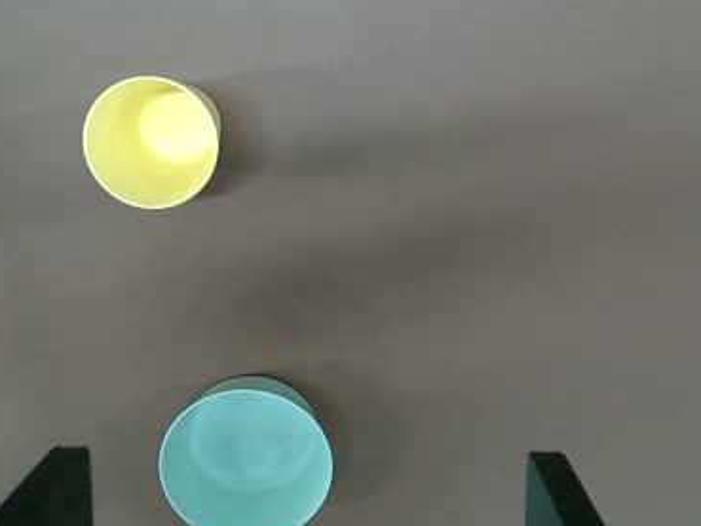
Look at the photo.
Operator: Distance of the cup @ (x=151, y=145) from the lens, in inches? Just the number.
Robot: 18.8
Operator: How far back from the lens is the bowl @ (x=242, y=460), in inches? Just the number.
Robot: 21.3
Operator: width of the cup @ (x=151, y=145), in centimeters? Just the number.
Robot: 8.4
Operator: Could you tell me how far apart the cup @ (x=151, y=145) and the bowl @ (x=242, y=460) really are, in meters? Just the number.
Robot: 0.242
